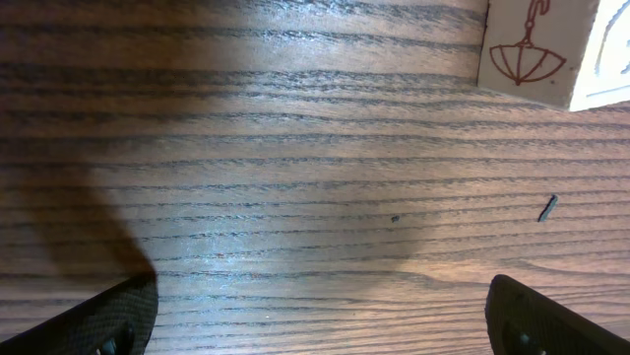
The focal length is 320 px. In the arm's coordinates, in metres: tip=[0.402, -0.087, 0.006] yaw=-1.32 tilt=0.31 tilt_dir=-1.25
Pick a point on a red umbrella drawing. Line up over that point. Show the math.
Red umbrella drawing: at (526, 61)
Where the gripper would land: (299, 256)
Offset right in the picture ≈ 0.056 m
Offset up in the picture ≈ 0.064 m
Picture right, in the arm's axes = (cos(yaw), sin(yaw)) = (cos(-1.32), sin(-1.32)) = (0.248, -0.969)
Picture up, in the arm's axes = (-sin(yaw), cos(yaw)) = (0.969, 0.248)
Move = offset right × picture right + offset up × picture up = 0.056 × (0.248, -0.969) + 0.064 × (0.969, 0.248) = (0.076, -0.038) m
Target = tip + move = (0.402, -0.087) + (0.076, -0.038) = (0.478, -0.125) m
Distance to move = √(0.076² + (-0.038)²) = 0.085 m
Lined up before the move (within 0.02 m)? 0.085 ≥ 0.02, so no
